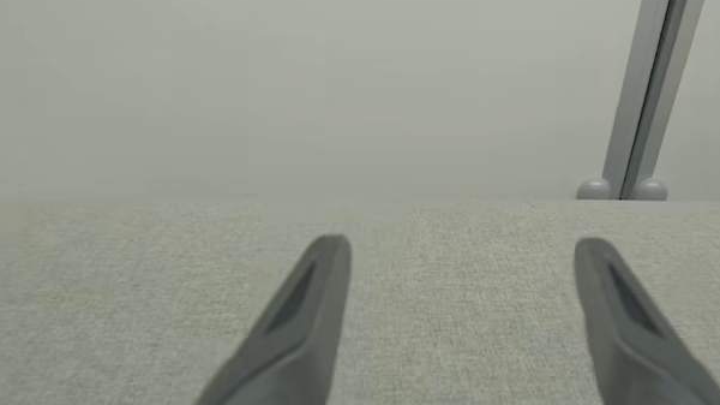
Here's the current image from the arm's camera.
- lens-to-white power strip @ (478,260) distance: White power strip not found.
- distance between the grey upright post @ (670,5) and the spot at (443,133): 27.5 cm.
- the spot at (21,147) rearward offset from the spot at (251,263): 38.5 cm.
